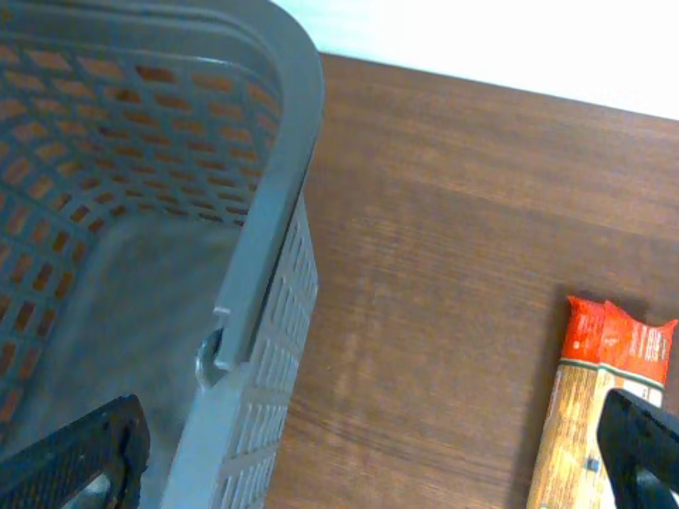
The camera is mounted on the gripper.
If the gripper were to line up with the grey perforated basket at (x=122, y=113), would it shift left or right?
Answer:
Pretty sure it's left.
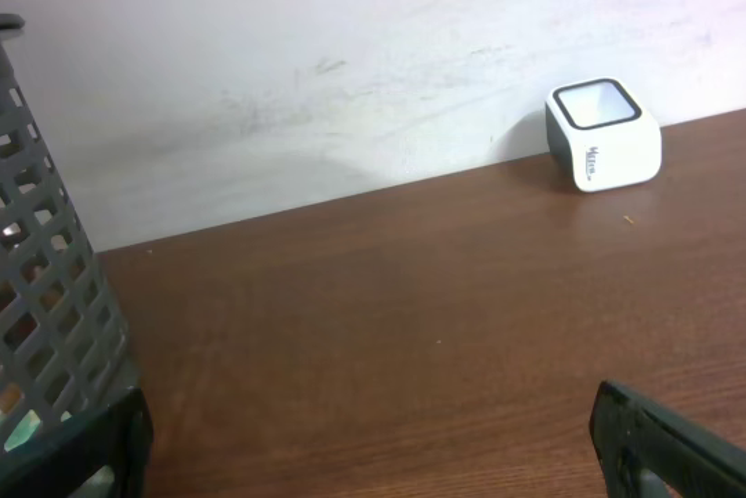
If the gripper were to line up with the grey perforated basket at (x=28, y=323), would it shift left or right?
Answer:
Pretty sure it's left.
